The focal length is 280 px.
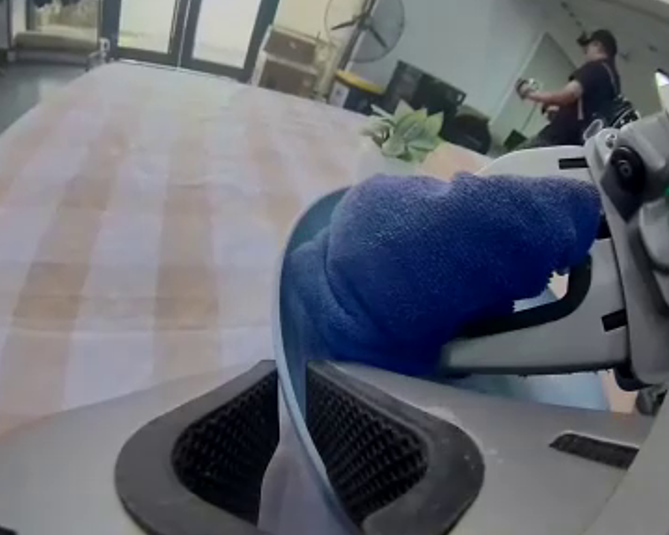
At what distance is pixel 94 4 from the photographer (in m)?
1.333

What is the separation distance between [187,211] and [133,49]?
11.187 feet

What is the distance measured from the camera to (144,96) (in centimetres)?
23.2

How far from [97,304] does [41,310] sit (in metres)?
0.029

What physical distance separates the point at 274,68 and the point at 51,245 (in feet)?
8.171

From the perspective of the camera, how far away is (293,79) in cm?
205.3

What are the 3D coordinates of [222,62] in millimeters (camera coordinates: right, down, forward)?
(-1153, -2191, 2372)

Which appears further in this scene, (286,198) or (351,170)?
(351,170)

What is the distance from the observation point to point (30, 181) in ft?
0.367

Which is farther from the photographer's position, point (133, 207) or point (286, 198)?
point (286, 198)

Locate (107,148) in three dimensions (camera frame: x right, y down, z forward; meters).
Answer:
(-0.173, -0.088, 0.161)

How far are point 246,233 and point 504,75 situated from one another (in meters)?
4.558

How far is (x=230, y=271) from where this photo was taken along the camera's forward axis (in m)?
0.150

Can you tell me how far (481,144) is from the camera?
253.0 cm

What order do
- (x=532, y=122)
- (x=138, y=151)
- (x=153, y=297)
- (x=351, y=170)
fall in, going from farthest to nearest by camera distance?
(x=532, y=122) → (x=351, y=170) → (x=138, y=151) → (x=153, y=297)

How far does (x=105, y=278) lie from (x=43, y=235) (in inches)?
1.86

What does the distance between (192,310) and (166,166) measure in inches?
4.86

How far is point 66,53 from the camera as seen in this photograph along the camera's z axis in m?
1.425

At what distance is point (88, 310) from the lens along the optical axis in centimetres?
10.3

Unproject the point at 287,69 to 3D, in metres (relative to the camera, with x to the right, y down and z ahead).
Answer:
(-0.350, -1.648, 1.983)

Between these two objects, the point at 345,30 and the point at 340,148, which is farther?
the point at 345,30

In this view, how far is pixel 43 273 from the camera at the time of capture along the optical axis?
0.315 ft

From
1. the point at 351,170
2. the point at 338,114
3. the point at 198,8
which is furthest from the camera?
the point at 198,8
